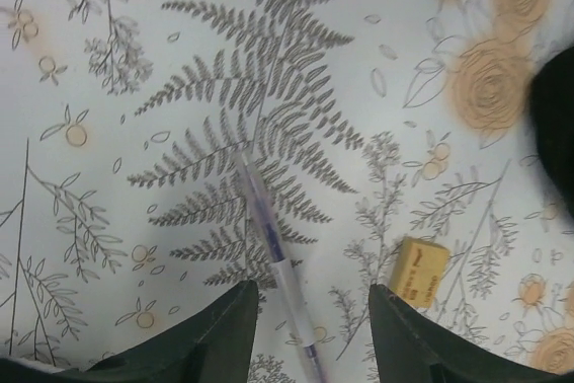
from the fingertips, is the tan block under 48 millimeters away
No.

